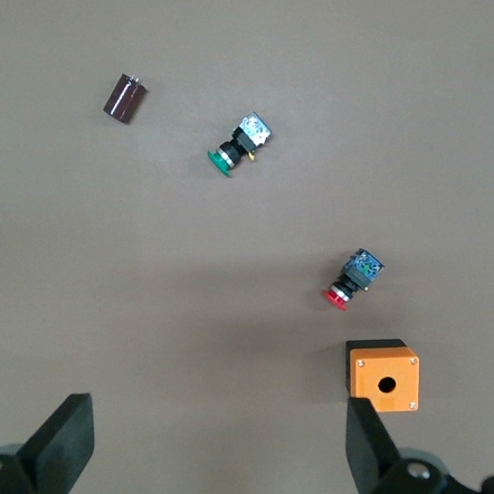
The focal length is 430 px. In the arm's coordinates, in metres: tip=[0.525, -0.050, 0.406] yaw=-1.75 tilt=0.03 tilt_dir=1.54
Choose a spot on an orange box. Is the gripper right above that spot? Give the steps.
Orange box: at (381, 367)
Spot straight below the gripper: (249, 256)
Error right in the image: about 0.161 m
Error up in the image: about -0.129 m
Image right, in the arm's axes = (cos(yaw), sin(yaw)) = (cos(-1.75), sin(-1.75)) = (-0.178, -0.984)
Image up, in the arm's axes = (-sin(yaw), cos(yaw)) = (0.984, -0.178)
Move = error right * image right + error up * image up = 0.161 * (-0.178, -0.984) + (-0.129) * (0.984, -0.178) = (-0.156, -0.135) m
Target = tip + move = (0.525, -0.050) + (-0.156, -0.135) = (0.369, -0.185) m
Length of the move = sqrt((-0.156)^2 + (-0.135)^2) = 0.206 m
Lined up (within 0.02 m)? 0.206 >= 0.02, so no
